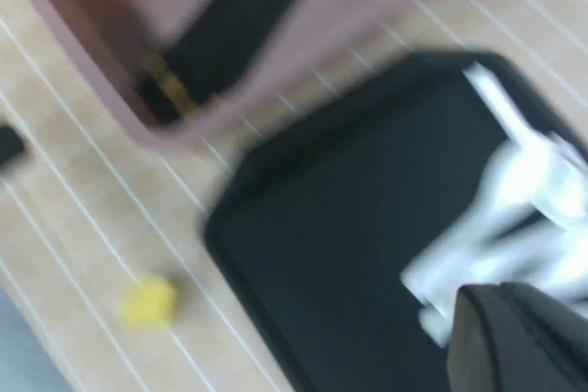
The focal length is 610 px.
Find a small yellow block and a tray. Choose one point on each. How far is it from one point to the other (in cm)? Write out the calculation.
Small yellow block: pixel (149, 301), depth ≈ 46.3 cm
Tray: pixel (347, 225), depth ≈ 49.8 cm
Gap in the image plane ≈ 16.5 cm
Depth gap = 49.8 − 46.3 = 3.5 cm
Distance = √(gap in the image plane² + depth gap²) = √(16.5² + 3.5²) = 16.9 cm
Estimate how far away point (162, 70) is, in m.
0.55
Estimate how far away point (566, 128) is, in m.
0.51
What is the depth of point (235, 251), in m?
0.50
